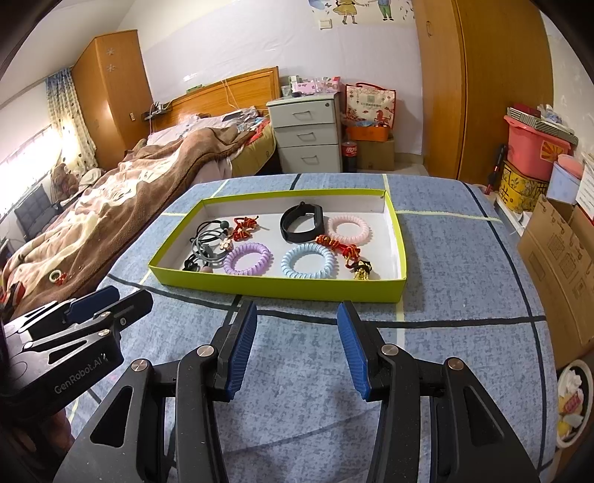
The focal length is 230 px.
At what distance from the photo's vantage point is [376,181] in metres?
0.347

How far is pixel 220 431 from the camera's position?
0.402ft

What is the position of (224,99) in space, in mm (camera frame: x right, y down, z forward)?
(-579, -1217, 1503)

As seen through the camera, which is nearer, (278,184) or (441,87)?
(278,184)

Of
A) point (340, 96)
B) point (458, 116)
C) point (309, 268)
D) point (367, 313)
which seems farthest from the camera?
point (340, 96)

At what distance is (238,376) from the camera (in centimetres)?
7.6

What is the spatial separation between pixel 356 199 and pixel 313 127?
1.105 meters

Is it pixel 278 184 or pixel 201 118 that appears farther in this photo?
pixel 201 118

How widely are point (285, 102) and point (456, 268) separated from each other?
1268mm

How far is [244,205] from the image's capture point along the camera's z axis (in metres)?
0.328

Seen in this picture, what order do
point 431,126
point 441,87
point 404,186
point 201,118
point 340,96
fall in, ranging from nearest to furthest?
point 404,186 → point 441,87 → point 431,126 → point 340,96 → point 201,118

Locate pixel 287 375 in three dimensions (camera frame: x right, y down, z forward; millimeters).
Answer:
(-6, 96, 157)

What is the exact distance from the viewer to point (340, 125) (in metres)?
1.324

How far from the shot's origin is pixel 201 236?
31.0 centimetres

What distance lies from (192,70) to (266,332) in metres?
2.292

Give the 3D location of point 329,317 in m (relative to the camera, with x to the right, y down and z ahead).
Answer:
(0.030, 0.059, 0.190)

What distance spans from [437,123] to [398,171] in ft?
1.674

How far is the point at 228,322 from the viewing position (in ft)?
0.657

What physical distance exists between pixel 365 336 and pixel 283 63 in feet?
6.158

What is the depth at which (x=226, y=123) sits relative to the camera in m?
1.323

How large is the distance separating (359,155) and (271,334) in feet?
4.994

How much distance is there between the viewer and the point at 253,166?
1.149 m
